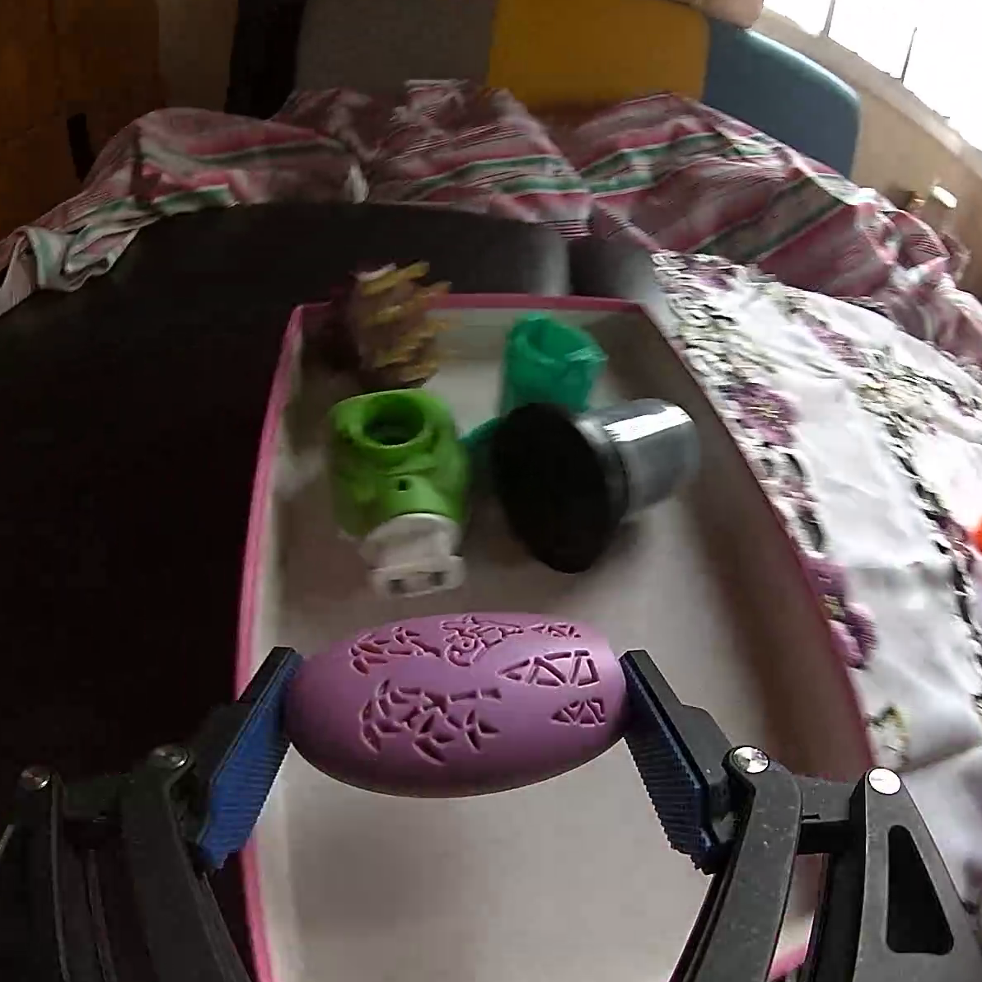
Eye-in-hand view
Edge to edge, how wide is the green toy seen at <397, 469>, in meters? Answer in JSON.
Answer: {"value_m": 0.045}
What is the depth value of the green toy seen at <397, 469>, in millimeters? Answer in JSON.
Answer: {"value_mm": 159}
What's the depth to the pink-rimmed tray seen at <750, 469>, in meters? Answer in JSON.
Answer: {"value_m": 0.182}
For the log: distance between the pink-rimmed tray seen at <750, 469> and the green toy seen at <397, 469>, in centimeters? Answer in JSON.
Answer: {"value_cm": 14.1}
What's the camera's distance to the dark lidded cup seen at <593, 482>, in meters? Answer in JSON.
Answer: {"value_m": 0.156}
